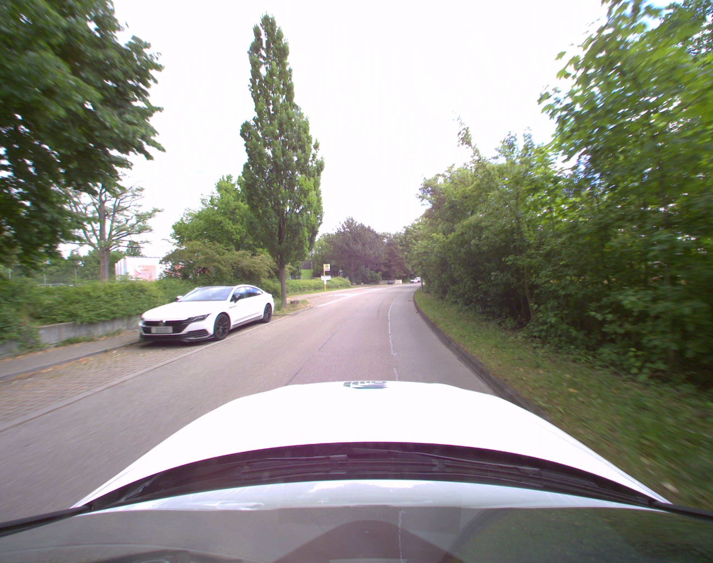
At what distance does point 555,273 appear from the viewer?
5190 mm

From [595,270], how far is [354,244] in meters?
52.7

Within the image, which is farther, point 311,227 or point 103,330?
point 311,227

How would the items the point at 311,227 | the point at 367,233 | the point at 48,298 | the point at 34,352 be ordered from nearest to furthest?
1. the point at 34,352
2. the point at 48,298
3. the point at 311,227
4. the point at 367,233

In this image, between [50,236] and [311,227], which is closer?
[50,236]

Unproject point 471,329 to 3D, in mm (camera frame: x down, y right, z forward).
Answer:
(1227, 2771, 6720)

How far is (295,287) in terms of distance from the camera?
28574mm

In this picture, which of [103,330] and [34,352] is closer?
[34,352]

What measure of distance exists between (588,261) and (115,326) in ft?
37.5

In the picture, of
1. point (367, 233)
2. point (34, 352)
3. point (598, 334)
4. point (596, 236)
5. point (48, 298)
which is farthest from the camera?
point (367, 233)

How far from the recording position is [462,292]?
33.1 feet

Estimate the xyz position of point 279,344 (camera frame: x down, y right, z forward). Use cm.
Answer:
(156, -200, 655)

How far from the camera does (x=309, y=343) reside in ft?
22.2

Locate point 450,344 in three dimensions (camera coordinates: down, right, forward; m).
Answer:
(1.46, 2.06, 6.15)

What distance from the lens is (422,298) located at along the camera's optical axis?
636 inches

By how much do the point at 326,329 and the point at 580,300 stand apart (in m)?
6.34

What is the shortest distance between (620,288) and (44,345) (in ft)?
35.8

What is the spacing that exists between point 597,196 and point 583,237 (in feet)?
2.53

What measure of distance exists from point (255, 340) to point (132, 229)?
3482cm

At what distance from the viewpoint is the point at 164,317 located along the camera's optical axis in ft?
20.2

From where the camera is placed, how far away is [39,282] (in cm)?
691

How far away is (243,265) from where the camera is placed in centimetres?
1569

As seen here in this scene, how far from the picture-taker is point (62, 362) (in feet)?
16.4
